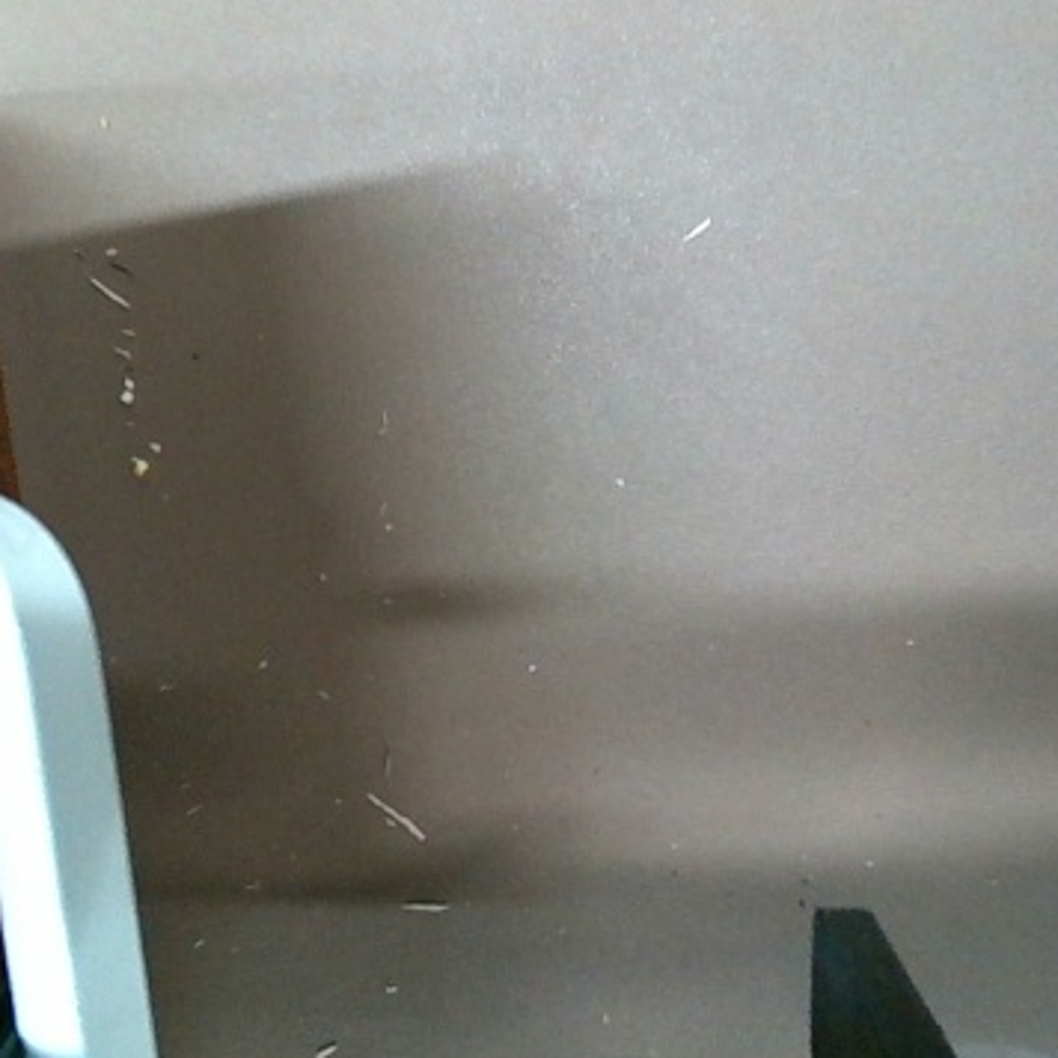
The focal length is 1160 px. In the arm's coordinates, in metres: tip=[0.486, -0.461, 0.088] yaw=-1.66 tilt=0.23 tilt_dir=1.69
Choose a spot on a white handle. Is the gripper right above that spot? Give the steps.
White handle: pixel (34, 774)
Where the gripper would land: (602, 734)
Error right in the picture: about -0.026 m
Error up in the picture: about 0.045 m (measured in the arm's xy plane; from this camera angle, the point appears below the landing spot)
Picture right, in the arm's axes = (cos(yaw), sin(yaw)) = (cos(-1.66), sin(-1.66)) = (-0.089, -0.996)
Picture up, in the arm's axes = (-sin(yaw), cos(yaw)) = (0.996, -0.089)
Move = error right * picture right + error up * picture up = -0.026 * (-0.089, -0.996) + 0.045 * (0.996, -0.089) = (0.047, 0.022) m
Goal = tip + move = (0.486, -0.461) + (0.047, 0.022) = (0.533, -0.439) m
Length of the move = sqrt(0.047^2 + 0.022^2) = 0.052 m
Lined up (within 0.02 m)? 0.052 >= 0.02, so no
